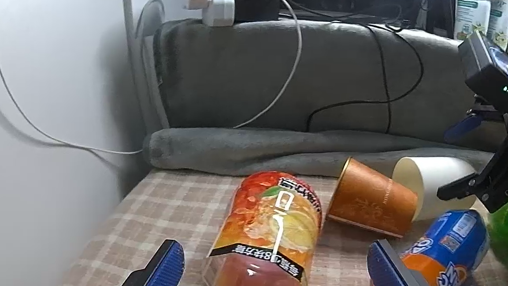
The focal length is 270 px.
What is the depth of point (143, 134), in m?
0.426
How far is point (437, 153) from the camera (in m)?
0.322
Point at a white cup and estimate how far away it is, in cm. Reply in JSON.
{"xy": [424, 175], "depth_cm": 24.4}
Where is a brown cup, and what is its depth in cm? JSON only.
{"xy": [368, 199], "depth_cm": 24.3}
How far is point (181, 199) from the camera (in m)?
0.320
